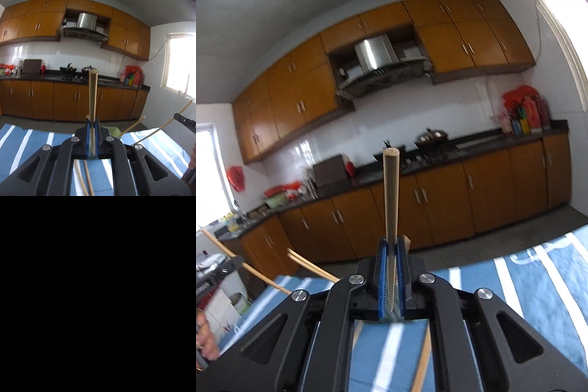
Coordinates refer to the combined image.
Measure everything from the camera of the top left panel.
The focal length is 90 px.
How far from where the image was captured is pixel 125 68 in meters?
2.119

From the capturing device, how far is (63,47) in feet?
5.127

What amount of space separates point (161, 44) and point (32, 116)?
2921 millimetres

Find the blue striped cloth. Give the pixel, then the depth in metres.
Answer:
[21, 140], 0.302 metres

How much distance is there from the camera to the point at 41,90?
1.195 meters

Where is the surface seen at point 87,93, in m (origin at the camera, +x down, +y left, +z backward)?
(-0.067, 0.173, -1.444)

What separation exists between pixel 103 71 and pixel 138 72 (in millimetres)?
779

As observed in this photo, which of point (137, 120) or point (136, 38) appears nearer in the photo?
point (136, 38)

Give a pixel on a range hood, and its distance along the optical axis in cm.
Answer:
(83,30), 118.4 cm

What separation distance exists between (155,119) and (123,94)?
2.963ft

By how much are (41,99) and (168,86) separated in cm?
235.6

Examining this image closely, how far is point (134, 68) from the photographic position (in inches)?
79.01

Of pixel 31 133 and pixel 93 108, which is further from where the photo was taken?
pixel 31 133

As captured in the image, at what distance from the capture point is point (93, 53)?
5.858 feet

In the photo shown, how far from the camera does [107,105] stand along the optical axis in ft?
5.378

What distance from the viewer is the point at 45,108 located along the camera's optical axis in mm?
1309

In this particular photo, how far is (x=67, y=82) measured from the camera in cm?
128.5

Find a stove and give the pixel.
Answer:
(71, 77)

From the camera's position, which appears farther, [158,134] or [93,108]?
[158,134]

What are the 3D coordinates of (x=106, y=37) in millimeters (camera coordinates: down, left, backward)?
(-1057, -159, -1366)

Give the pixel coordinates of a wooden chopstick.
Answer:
[92, 93]

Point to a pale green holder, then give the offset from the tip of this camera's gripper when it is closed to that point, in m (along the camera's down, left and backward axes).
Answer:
[113, 130], offset (0.102, -0.076, -0.243)
